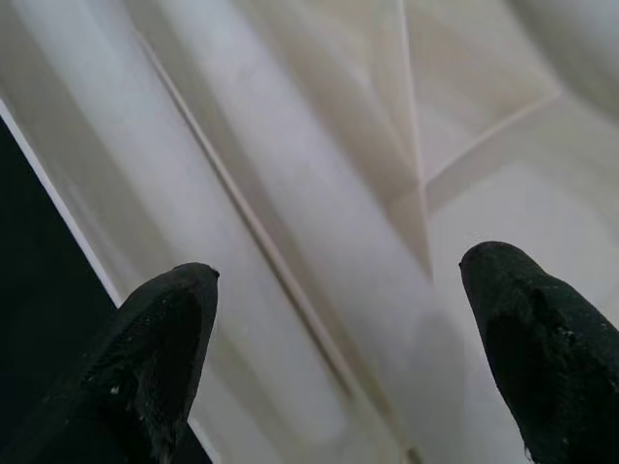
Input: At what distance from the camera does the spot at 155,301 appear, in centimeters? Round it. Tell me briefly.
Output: The spot at 155,301 lies at roughly 7 centimeters from the camera.
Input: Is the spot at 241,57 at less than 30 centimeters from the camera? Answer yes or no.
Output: Yes.
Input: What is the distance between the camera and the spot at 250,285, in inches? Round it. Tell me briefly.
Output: The spot at 250,285 is at a depth of 5 inches.
